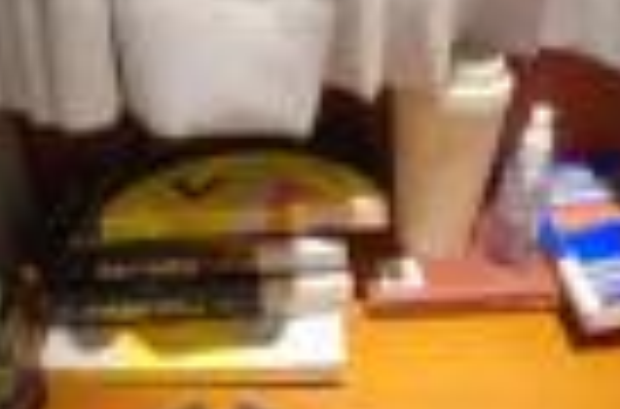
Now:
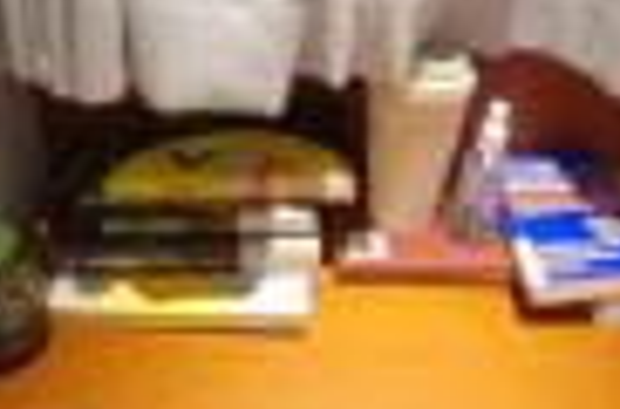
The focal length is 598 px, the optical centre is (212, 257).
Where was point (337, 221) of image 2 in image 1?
[365, 251]
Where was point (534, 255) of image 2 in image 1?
[584, 275]
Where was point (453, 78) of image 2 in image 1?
[490, 82]
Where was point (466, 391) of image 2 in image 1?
out of view
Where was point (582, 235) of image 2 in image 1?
out of view
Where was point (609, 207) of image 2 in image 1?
out of view
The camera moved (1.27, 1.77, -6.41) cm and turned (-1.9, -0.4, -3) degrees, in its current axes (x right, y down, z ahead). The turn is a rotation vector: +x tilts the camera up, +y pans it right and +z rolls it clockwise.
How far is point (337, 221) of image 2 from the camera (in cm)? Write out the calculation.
In image 1: (365, 251)
Lens distortion: small
Without the rotation = (365, 251) rotated by (1.9, 0.4, 3) degrees = (370, 239)
Disparity in x = 370 - 337 = 33 px
Pixels from centre = 370 - 212 = 158 px
Depth = (focal length * move right - pixels from centre * move ahead) / disparity = (598 * 1.27 - 158 * (-6.41)) / 33 = (759.46 - (-1012.78)) / 33 = 1772.24 / 33 = 53.7 cm
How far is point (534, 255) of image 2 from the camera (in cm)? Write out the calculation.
In image 1: (584, 275)
Lens distortion: too large to triangulate
Depth ≈ 45.2 cm
